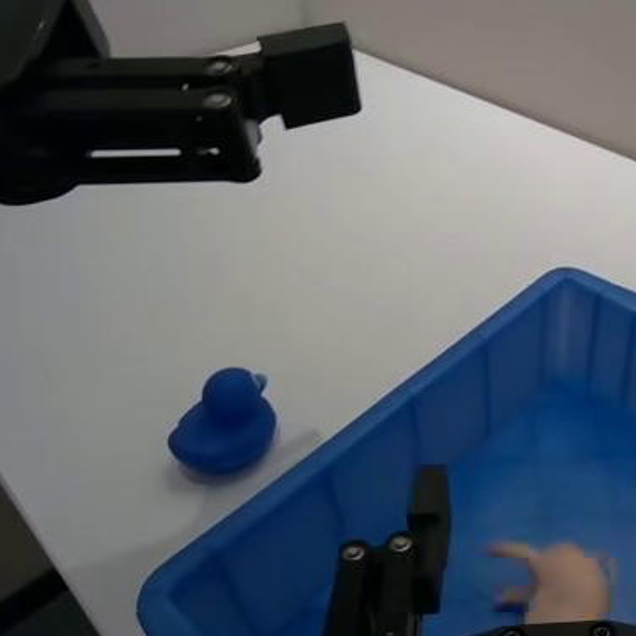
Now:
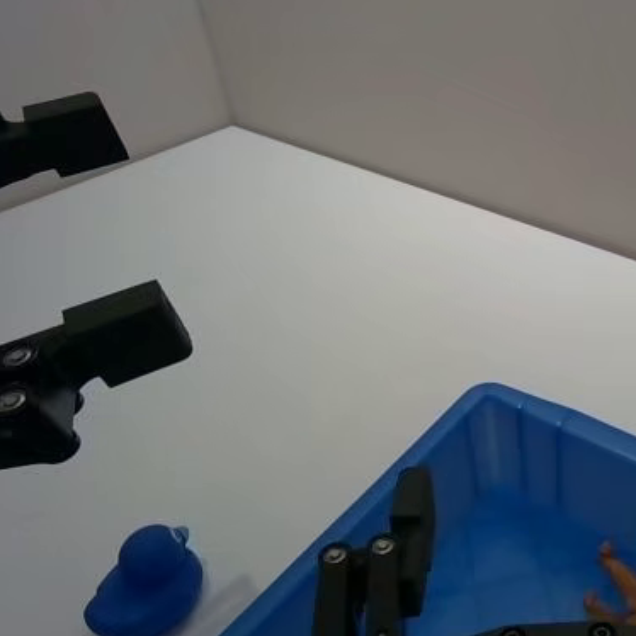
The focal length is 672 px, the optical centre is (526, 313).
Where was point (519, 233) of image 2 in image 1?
[587, 152]
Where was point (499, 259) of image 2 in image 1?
[566, 173]
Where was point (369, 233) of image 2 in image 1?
[437, 139]
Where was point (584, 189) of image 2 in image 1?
out of view
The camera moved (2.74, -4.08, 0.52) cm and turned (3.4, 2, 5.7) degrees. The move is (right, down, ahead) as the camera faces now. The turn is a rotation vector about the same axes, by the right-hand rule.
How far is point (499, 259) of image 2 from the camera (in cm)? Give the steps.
Match in image 1: (566, 173)
Lens distortion: small
Without the rotation = (566, 173) rotated by (-3.4, -2, -5.7) degrees = (530, 212)
Parallax in y = 212 − 259 = -47 px
Pixels from centre = 212 − 313 = -101 px
Depth = (focal length × move down − pixels from centre × move ahead) / parallax = (672 × (-4.08) − (-101) × 0.52) / (-47) = (-2741.76 − (-52.52)) / (-47) = -2689.24 / (-47) = 57.2 cm
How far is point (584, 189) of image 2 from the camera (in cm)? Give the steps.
Match in image 1: out of view, so can't triangulate
Estimated depth ≈ 57.0 cm
